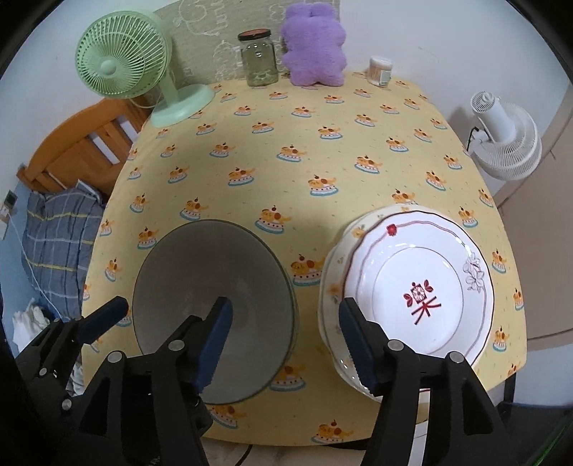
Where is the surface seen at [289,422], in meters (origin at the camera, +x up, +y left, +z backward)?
(-0.179, -0.005, -0.172)

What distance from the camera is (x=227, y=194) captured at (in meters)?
0.286

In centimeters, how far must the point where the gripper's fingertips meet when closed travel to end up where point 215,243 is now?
5.9

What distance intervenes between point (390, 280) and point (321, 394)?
0.133 metres

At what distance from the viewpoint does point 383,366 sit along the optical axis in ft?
0.217

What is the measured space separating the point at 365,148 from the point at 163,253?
30.7 cm

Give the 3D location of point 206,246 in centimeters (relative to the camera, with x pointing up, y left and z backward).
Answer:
(0.0, 5.1, -13.6)

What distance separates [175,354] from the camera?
0.066 m

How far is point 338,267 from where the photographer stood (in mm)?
194

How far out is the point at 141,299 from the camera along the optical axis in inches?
5.40

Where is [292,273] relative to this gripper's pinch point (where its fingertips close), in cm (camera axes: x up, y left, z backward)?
(0.7, -0.7, -10.6)

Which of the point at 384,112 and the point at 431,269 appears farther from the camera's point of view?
the point at 384,112

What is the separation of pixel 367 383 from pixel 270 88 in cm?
51.7

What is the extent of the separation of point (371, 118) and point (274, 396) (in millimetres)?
443

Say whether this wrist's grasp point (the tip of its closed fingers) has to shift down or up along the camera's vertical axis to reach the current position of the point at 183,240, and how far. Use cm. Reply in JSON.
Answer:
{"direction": "up", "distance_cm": 4.0}

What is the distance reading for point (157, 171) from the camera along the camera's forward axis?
0.323 metres

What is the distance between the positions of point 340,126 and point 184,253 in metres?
0.322

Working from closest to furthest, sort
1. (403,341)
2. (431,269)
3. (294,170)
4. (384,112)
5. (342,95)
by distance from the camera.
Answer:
(403,341)
(431,269)
(294,170)
(384,112)
(342,95)

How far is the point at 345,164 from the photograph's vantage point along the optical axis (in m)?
0.290

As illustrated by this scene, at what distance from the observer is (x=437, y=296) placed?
185mm

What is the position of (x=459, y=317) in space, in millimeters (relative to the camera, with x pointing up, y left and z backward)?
(-76, -185, -171)

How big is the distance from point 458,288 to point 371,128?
0.938ft

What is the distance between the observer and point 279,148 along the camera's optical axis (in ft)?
1.023

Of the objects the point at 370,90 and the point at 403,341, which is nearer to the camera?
the point at 403,341

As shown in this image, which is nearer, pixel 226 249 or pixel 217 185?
pixel 226 249

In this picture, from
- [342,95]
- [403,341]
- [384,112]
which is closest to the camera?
[403,341]

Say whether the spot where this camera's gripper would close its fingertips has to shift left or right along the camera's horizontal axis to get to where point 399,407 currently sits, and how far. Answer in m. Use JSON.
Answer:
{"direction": "right", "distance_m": 0.032}
